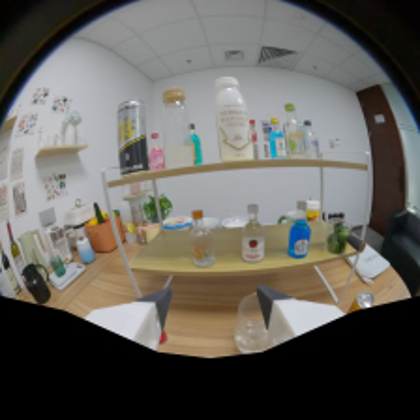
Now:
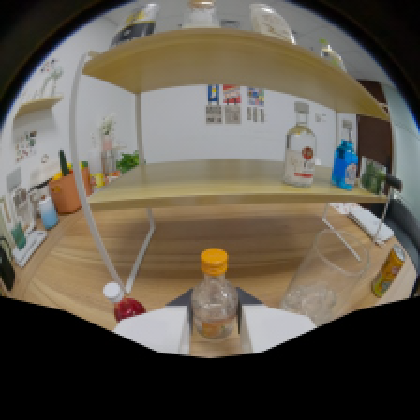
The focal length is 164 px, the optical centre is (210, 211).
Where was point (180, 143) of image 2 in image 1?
[204, 184]
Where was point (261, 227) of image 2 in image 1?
[254, 274]
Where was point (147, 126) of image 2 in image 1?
hidden
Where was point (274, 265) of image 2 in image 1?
hidden
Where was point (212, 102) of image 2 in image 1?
hidden
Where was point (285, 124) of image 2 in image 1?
hidden
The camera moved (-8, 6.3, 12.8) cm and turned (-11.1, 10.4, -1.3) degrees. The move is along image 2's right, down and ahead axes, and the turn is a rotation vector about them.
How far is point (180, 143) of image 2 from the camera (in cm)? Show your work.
Same point in image 1: (204, 184)
Lens distortion: too large to triangulate
Estimated depth ~ 179.9 cm
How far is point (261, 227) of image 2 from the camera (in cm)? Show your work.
Same point in image 1: (254, 274)
Lens distortion: too large to triangulate
Estimated depth ~ 38.2 cm
